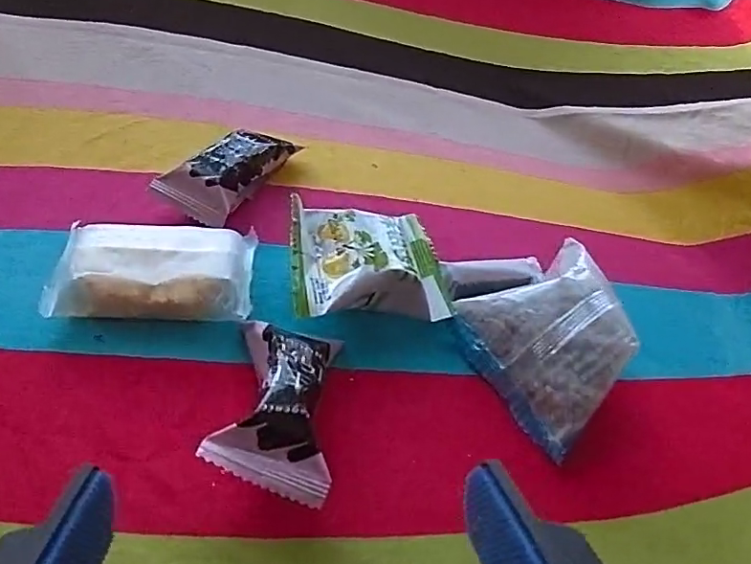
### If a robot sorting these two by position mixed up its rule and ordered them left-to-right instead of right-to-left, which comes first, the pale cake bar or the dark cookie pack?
the pale cake bar

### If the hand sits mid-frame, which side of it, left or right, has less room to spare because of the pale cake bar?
left

